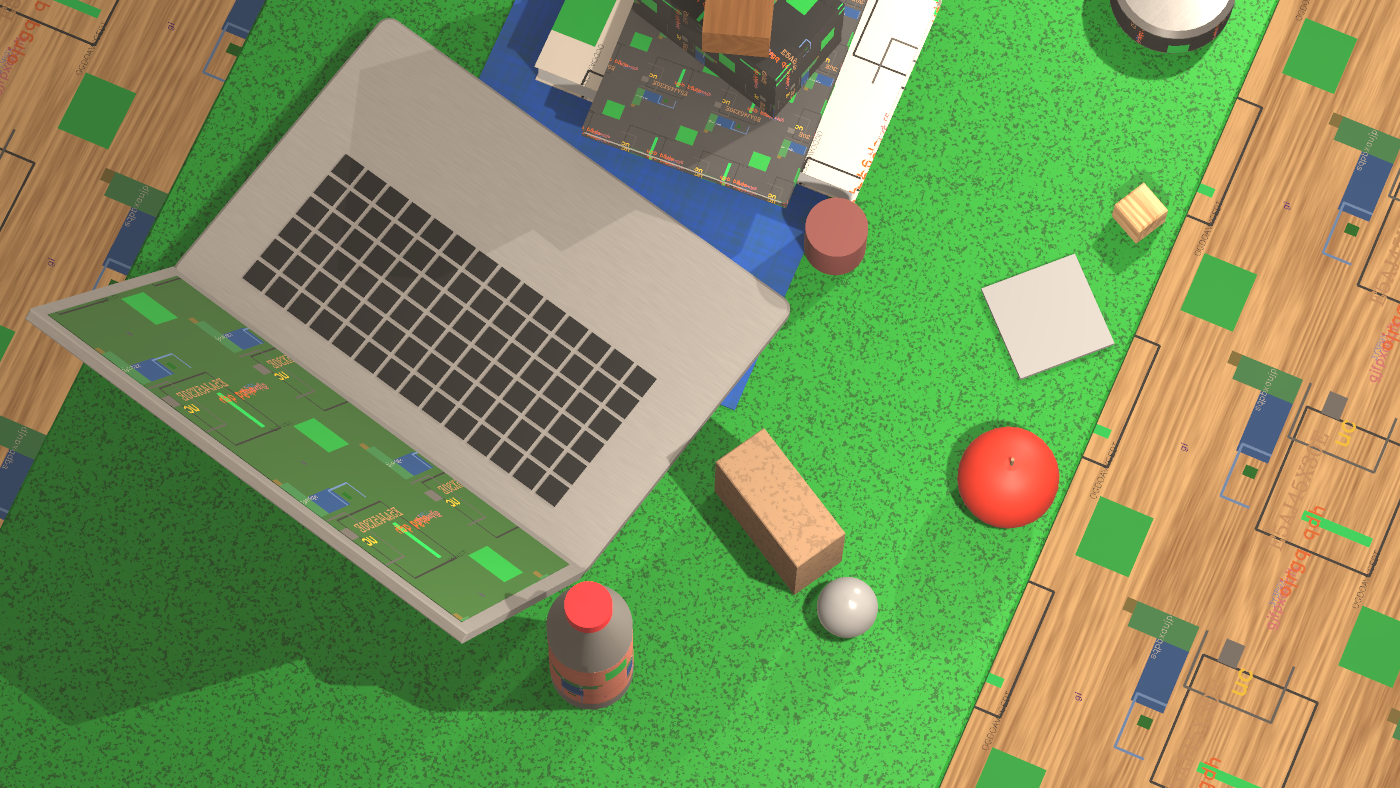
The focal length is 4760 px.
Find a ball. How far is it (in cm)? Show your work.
Location: (847, 607)
Edges: (817, 607), (877, 607)
Apparent span = 877 - 817 = 60 px
True span ≈ 3.9 cm
Depth = focal length × true span / apparent span = 4760 × 3.9 / 60 = 309.4 cm
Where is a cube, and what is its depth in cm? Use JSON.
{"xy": [1139, 213], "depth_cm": 318.3}
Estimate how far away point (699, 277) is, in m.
3.181
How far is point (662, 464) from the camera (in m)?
3.141
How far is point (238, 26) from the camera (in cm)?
406.3
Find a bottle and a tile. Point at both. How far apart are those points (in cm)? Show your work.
Bottle: pixel (590, 645), depth ≈ 298.0 cm
Tile: pixel (1047, 316), depth ≈ 318.4 cm
Gap in the image plane ≈ 36.7 cm
Depth gap = 318.4 - 298.0 = 20.4 cm
Distance = √(gap in the image plane² + depth gap²) = √(36.7² + 20.4²) = 42.0 cm
